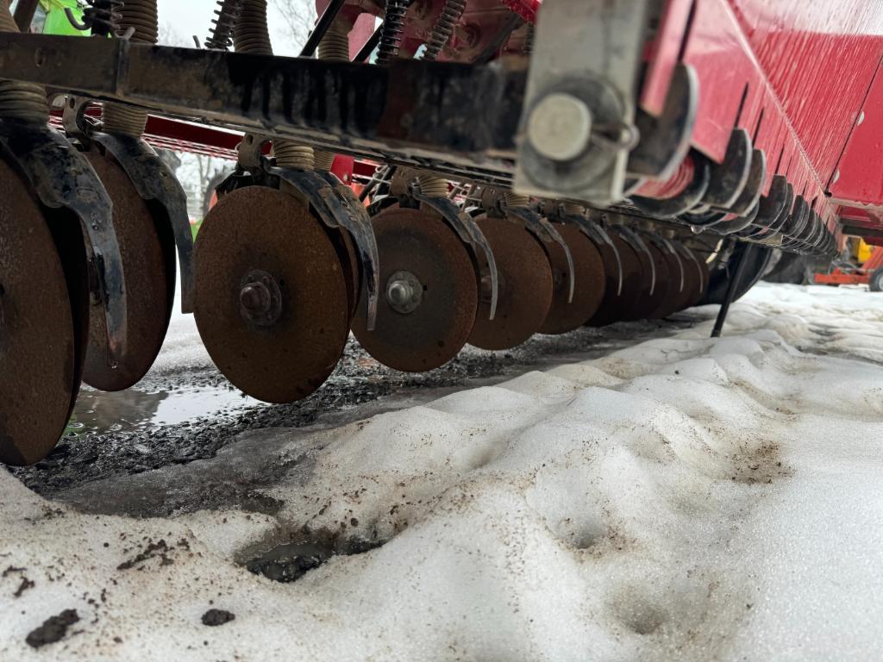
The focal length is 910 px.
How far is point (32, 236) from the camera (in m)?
1.37
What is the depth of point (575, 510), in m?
1.36
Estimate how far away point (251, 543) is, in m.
1.32
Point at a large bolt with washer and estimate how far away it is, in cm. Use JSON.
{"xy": [560, 127], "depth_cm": 94.2}
